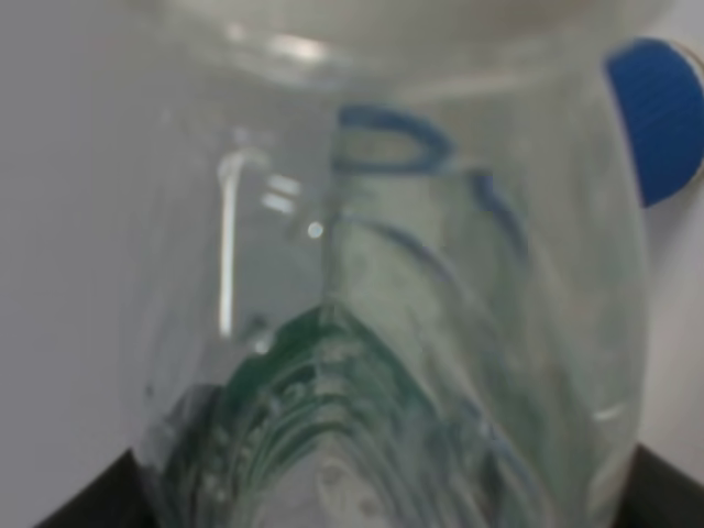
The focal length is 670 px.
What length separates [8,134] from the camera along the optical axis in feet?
1.01

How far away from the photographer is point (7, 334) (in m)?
0.31

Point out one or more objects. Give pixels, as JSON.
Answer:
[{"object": "bottle", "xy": [385, 330]}]

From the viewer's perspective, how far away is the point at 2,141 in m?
0.31
